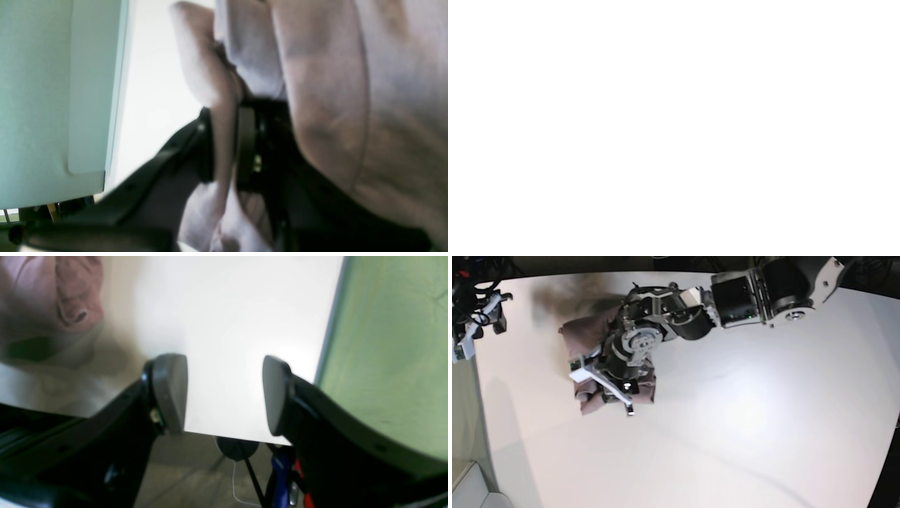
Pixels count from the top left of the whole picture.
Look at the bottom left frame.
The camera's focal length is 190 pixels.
- the t-shirt near (75, 294) distance from lens: 18 cm
- distance the t-shirt near (75, 294) to the point at (177, 473): 97 cm
- camera-to-point at (167, 304) distance: 21 cm
- viewer distance to the point at (76, 385): 21 cm
- straight-line distance the point at (90, 413) to the point at (313, 351): 27 cm
- the point at (177, 473) depth from viewpoint: 97 cm
- extra depth of the point at (167, 464) over the point at (101, 274): 76 cm
- depth at the point at (90, 413): 21 cm
